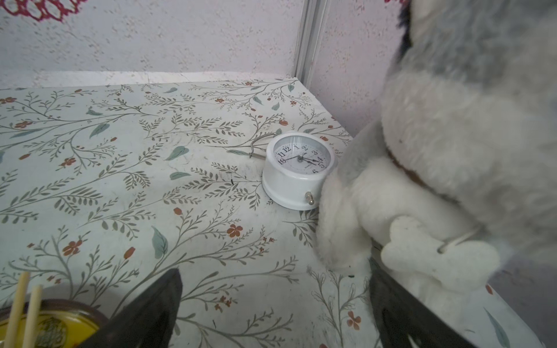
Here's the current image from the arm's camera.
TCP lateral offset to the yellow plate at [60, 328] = 14.1 cm left
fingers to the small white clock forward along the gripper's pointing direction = 12.7 cm
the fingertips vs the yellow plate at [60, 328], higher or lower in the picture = higher
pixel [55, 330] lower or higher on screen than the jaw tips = lower
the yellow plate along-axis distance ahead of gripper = 0.7 cm
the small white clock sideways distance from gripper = 2.1 cm right
